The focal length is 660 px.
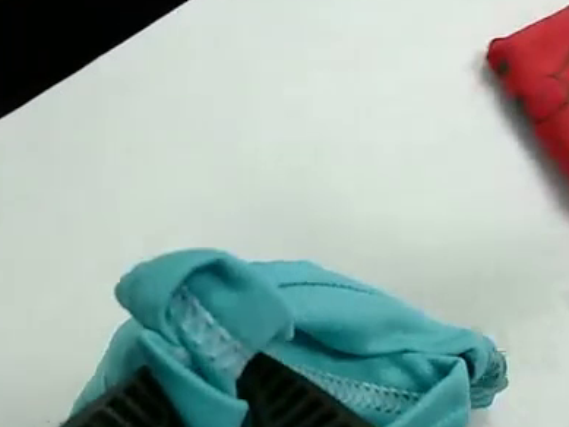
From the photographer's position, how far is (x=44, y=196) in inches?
17.56

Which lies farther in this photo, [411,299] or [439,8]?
[439,8]

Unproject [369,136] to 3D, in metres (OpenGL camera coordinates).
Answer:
(0.053, 0.048, -0.421)

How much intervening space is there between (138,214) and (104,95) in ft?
0.338

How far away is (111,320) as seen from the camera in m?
0.396

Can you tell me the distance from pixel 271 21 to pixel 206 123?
0.090 meters

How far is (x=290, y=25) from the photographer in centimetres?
47.1

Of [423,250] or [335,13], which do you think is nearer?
[423,250]

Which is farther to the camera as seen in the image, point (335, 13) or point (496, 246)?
point (335, 13)

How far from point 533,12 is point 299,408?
0.398m

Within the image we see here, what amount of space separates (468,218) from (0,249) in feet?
0.981

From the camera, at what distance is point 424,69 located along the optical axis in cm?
43.4

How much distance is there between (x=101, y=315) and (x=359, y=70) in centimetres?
22.8

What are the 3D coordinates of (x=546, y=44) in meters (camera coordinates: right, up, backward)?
(0.152, 0.098, -0.401)

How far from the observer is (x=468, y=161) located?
40.1 cm

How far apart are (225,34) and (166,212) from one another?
0.467 feet

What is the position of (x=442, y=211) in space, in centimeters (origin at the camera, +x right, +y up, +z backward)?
(9.2, 0.1, -39.0)

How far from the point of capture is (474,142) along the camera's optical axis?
0.405 metres

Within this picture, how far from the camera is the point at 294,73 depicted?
452 millimetres

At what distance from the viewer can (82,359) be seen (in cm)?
38.8

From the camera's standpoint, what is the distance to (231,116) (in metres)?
0.447
